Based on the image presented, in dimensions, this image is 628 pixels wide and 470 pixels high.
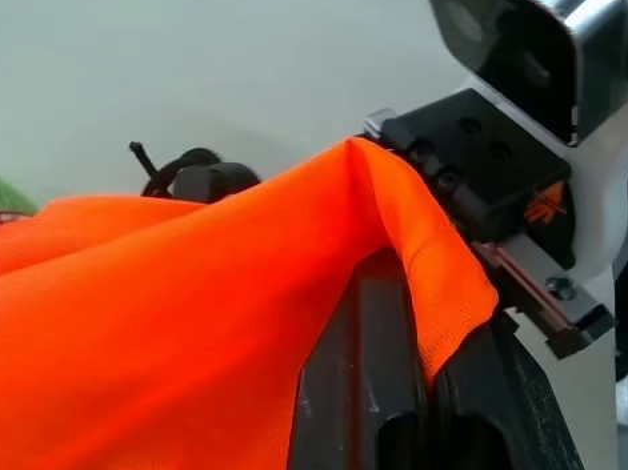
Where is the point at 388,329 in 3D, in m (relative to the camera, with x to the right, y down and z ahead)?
(0.010, 0.012, 0.068)

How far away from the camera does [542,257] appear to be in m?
0.111

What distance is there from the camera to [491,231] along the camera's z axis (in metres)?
0.109

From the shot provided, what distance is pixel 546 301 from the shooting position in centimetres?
10.6

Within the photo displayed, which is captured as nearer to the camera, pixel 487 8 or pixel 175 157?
pixel 487 8

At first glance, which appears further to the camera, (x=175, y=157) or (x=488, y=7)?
(x=175, y=157)

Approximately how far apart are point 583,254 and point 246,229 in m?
0.090

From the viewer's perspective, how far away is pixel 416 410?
0.197 ft

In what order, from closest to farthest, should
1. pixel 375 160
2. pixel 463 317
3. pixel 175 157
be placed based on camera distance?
pixel 463 317 < pixel 375 160 < pixel 175 157

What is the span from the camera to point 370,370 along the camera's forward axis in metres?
0.063

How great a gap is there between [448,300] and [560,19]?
44mm

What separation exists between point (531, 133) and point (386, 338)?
0.076 metres

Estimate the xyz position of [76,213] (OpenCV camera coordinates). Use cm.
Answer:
(-4.7, -0.4, 10.9)

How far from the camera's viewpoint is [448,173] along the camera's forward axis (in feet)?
0.374

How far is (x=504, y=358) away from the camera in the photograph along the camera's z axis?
2.54 inches

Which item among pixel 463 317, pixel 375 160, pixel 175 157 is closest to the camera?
pixel 463 317

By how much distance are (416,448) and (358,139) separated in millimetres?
56

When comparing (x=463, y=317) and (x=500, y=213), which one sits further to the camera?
(x=500, y=213)

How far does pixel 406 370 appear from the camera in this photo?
63 mm

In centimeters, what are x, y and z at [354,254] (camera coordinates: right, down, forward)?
(0.8, 0.4, 10.1)

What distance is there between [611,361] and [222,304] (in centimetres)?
21.6

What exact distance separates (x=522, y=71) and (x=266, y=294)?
6.3 centimetres

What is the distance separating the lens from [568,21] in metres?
0.073
